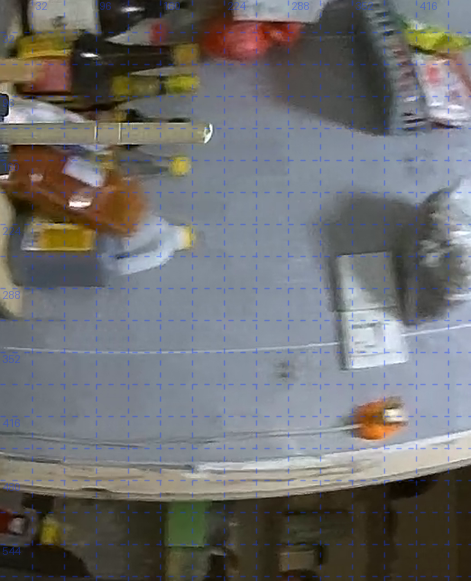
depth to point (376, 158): 896 millimetres
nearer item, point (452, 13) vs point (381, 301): Point (381, 301)
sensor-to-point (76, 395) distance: 750 millimetres
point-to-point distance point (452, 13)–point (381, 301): 603 millimetres
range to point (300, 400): 764 millimetres
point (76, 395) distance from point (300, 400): 306 millimetres
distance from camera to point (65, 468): 724 millimetres
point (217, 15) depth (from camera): 896 millimetres
